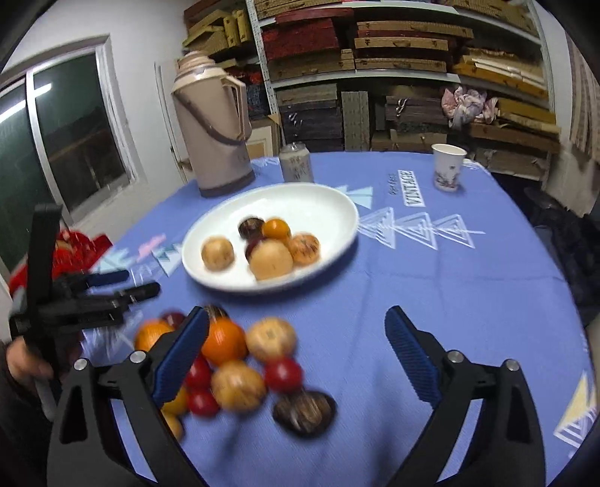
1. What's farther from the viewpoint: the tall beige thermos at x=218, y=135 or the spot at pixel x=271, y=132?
spot at pixel x=271, y=132
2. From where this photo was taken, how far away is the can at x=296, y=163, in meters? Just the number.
0.441
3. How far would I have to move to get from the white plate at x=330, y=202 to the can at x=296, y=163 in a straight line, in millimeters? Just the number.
135
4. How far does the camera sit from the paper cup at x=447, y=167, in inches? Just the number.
13.8
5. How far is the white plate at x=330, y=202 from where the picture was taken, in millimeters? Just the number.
362
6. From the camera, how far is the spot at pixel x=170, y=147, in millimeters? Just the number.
1339
